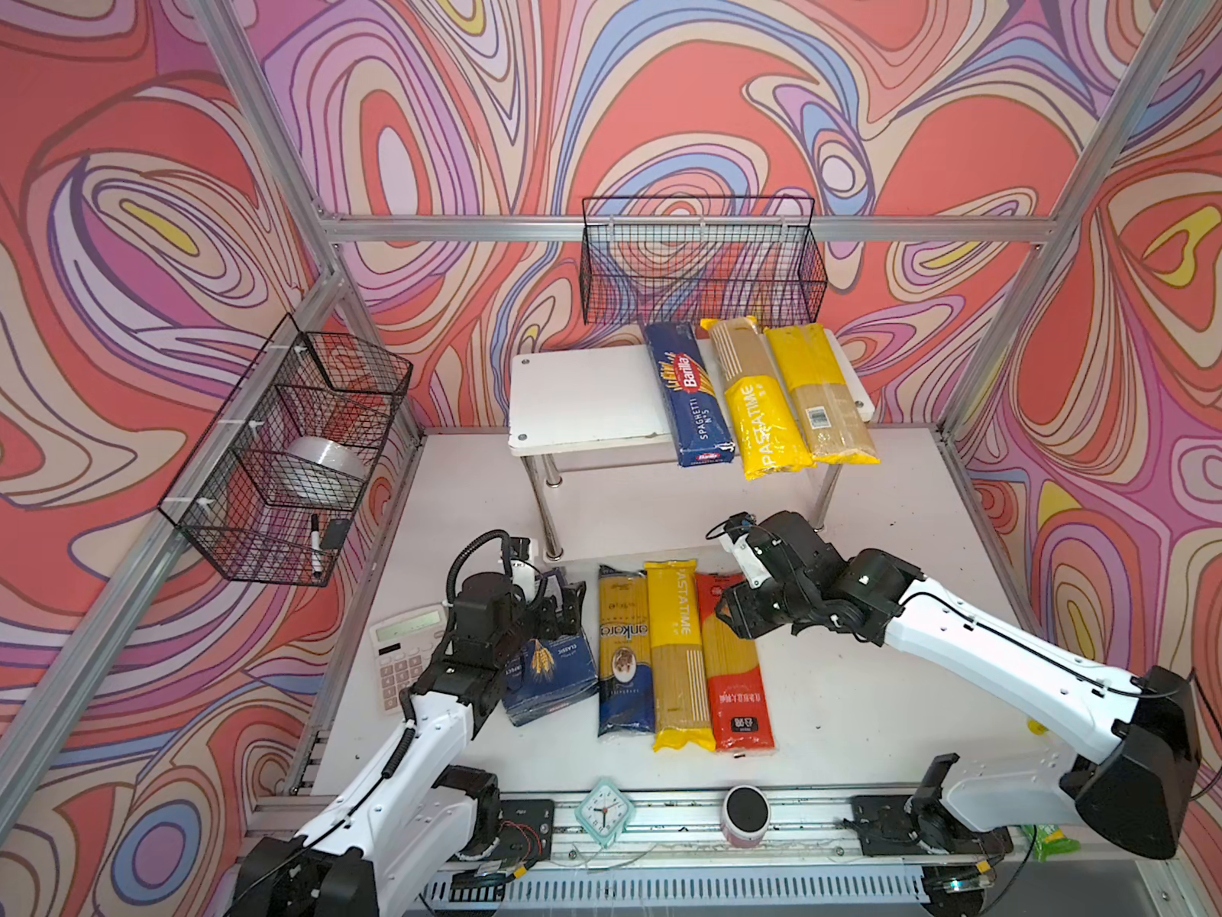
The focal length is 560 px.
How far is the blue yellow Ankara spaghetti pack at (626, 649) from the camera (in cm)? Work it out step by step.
Endpoints: (626, 568), (626, 730)
Physical span ≈ 26.5 cm
Span in pixels = 730 - 568 = 162 px
Depth = focal length × physical span / span in pixels = 560 × 26.5 / 162 = 91.6 cm
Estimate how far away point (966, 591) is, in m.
0.995
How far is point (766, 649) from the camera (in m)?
0.915
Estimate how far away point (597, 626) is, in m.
0.928
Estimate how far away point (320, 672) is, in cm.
93.4
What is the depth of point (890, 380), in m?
1.202
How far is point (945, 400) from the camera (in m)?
1.243
